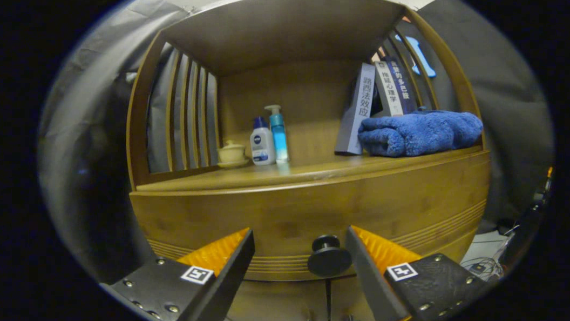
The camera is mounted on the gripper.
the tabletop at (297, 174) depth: 167 millimetres.
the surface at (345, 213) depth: 152 millimetres.
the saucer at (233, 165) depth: 443 millimetres.
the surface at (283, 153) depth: 464 millimetres.
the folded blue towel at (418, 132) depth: 151 millimetres.
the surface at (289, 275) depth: 164 millimetres.
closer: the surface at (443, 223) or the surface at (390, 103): The surface at (443, 223).
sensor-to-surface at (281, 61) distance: 505 millimetres.
